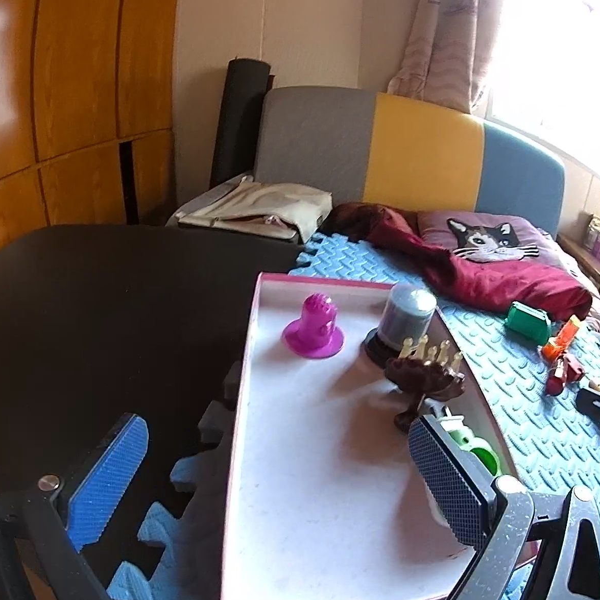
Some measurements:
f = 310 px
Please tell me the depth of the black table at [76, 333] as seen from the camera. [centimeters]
30.5 centimeters.

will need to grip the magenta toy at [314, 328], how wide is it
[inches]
2.0 inches.

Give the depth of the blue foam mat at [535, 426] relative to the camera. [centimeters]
21.1 centimeters.

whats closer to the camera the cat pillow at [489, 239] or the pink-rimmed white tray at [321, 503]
The pink-rimmed white tray.

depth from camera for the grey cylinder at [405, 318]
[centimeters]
24.0 centimeters.

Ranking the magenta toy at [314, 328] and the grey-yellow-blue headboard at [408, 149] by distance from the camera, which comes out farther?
The grey-yellow-blue headboard.

